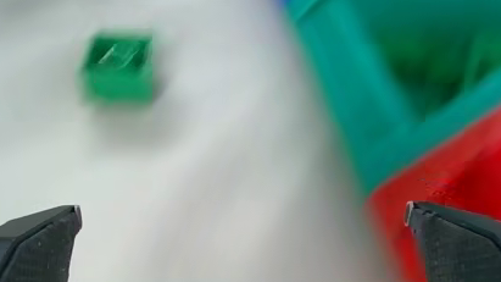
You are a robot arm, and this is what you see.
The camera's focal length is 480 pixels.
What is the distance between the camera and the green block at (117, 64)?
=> about 23.5 cm
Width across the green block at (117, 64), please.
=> about 3.3 cm
